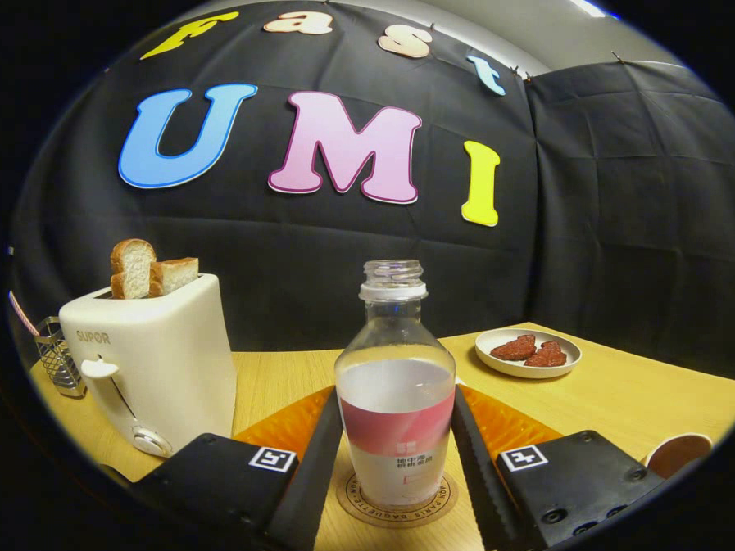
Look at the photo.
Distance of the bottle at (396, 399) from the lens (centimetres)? Roughly 10.4 centimetres.
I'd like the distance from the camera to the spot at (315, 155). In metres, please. Maybe 0.502 metres.
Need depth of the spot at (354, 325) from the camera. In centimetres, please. Its depth is about 57.4 centimetres.
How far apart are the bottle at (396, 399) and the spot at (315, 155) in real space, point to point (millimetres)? The distance is about 543 millimetres.
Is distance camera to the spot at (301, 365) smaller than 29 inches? Yep.
